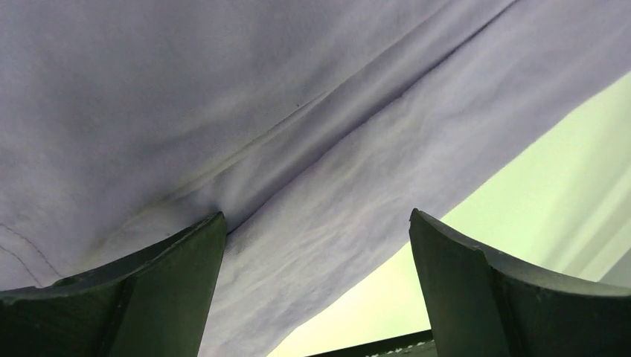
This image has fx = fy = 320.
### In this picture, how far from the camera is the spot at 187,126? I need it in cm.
approximately 12.1 centimeters

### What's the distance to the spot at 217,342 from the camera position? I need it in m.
approximately 0.191 meters

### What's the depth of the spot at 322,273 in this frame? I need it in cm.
approximately 20.2 centimeters

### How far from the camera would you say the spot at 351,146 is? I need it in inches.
approximately 6.3 inches

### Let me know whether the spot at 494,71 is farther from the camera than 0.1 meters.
yes

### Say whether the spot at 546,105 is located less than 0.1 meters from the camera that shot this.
no

